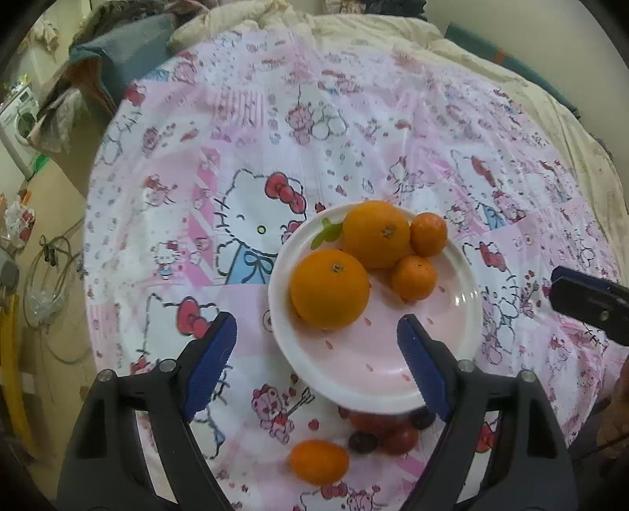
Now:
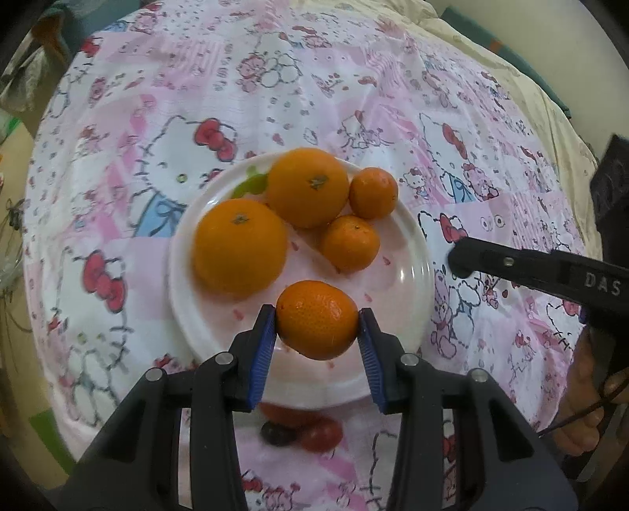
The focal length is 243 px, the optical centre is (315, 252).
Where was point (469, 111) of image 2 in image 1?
[491, 137]
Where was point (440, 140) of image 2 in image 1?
[472, 173]
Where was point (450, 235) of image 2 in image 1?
[489, 260]
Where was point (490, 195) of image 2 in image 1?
[518, 217]
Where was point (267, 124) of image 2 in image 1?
[328, 176]
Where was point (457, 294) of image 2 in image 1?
[498, 309]
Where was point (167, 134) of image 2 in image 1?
[237, 187]
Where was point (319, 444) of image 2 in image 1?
[397, 448]
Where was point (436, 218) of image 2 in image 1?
[477, 247]
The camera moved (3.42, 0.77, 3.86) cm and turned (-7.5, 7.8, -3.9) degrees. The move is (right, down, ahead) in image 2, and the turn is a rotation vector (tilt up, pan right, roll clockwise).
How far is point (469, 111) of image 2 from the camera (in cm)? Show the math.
Match in image 1: (491, 137)
Lens distortion: too large to triangulate
Estimated depth ≈ 32.5 cm
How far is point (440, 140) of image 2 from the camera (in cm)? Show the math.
Match in image 1: (472, 173)
Lens distortion: too large to triangulate
Estimated depth ≈ 27.0 cm
